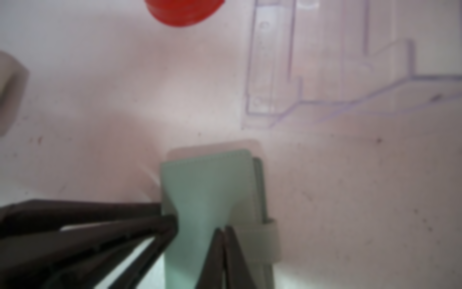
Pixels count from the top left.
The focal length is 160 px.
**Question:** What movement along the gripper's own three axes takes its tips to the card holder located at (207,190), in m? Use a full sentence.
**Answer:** The gripper-frame move from the fingertips to the card holder located at (207,190) is 0.009 m to the left, 0.009 m up and 0.026 m forward.

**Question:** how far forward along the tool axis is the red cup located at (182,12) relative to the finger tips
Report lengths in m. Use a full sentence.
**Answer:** Projected onto the approach axis, the distance from the fingertips to the red cup located at (182,12) comes to 0.110 m.

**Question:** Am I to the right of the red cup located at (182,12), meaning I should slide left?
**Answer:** Yes.

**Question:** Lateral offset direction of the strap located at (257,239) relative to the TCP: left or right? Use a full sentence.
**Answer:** Aligning the TCP with the strap located at (257,239) requires a shift to the right.

